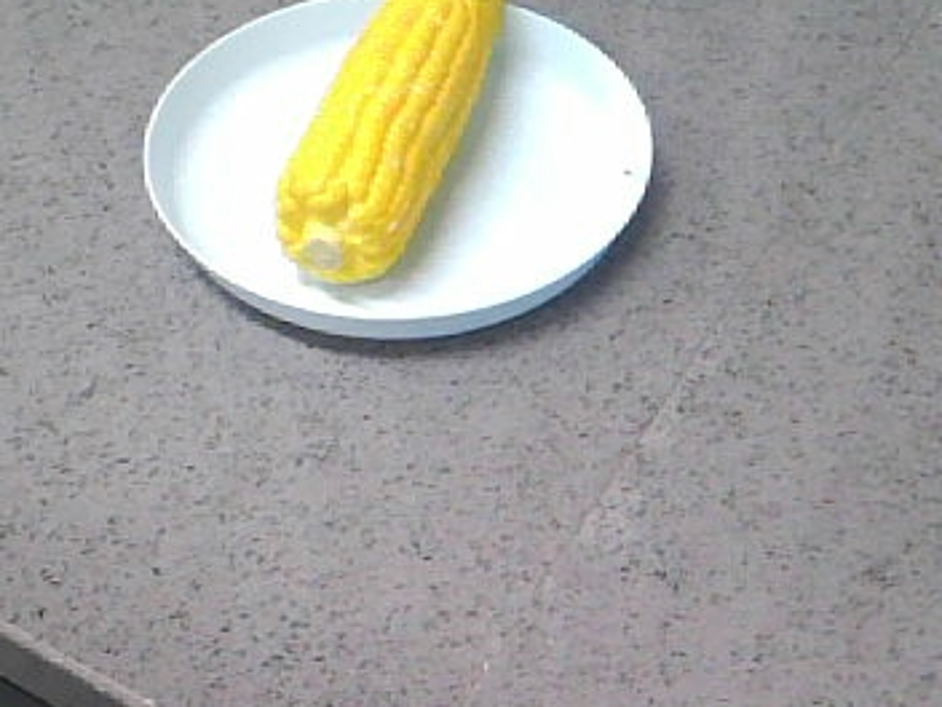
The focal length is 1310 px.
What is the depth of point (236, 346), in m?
0.449
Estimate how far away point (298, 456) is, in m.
0.421
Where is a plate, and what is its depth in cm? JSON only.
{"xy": [547, 175], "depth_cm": 49.7}
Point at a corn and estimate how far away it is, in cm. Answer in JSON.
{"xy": [362, 175], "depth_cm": 42.9}
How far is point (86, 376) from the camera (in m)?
0.441
